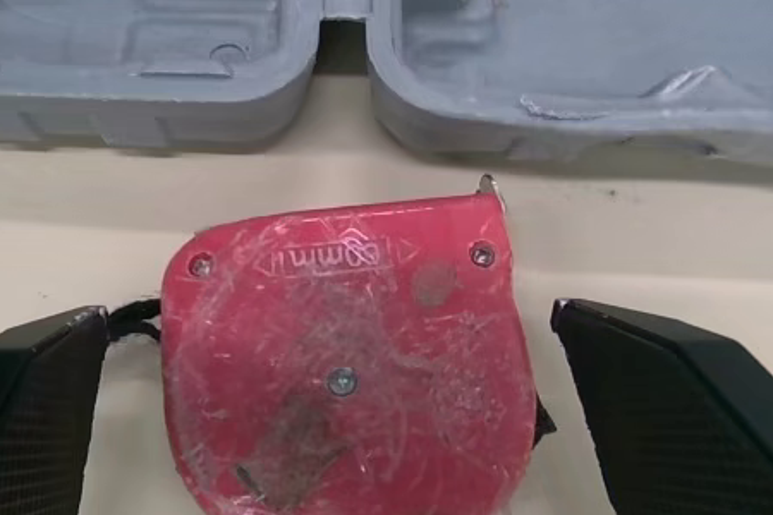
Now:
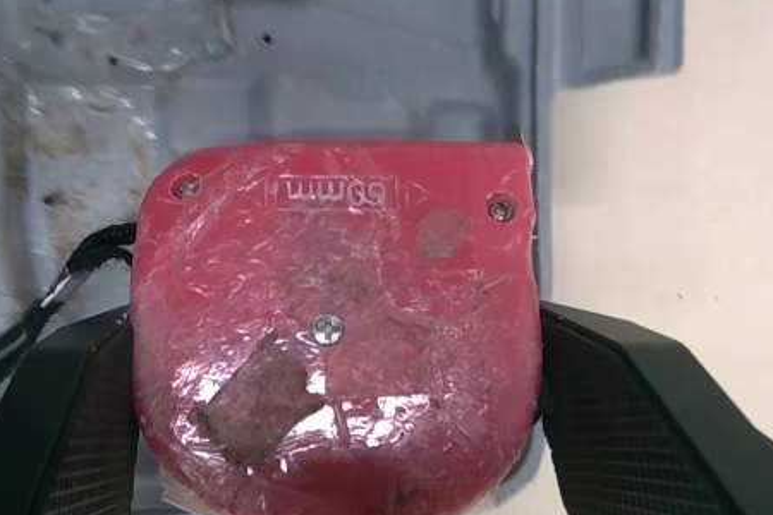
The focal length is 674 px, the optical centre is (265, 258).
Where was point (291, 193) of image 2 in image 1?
moved
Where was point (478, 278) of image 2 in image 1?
moved
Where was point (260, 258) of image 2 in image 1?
moved
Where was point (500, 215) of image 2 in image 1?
moved
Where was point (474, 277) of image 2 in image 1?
moved
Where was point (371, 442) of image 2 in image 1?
moved
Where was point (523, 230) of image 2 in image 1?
moved
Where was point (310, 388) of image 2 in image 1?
moved
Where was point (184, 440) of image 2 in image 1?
moved
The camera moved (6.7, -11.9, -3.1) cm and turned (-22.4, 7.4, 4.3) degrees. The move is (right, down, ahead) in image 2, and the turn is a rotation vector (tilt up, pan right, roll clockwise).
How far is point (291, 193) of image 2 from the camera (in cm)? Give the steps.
Match in image 1: it moved, so can't triangulate
Depth: about 9.5 cm
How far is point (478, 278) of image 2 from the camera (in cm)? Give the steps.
Match in image 1: it moved, so can't triangulate
Depth: about 9.1 cm
